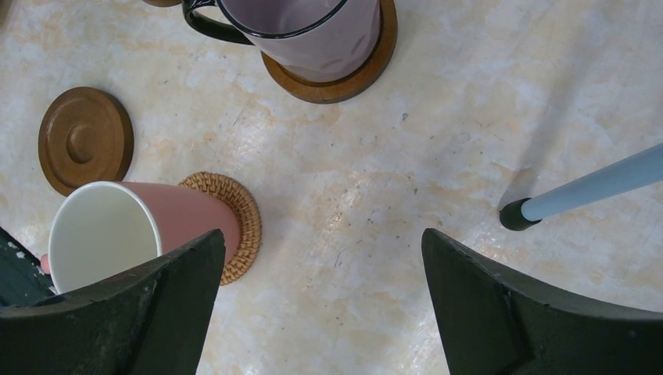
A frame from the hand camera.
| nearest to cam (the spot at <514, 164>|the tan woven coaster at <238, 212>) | the spot at <514, 164> |
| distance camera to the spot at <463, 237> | 24 centimeters |
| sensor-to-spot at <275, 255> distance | 28 centimeters |
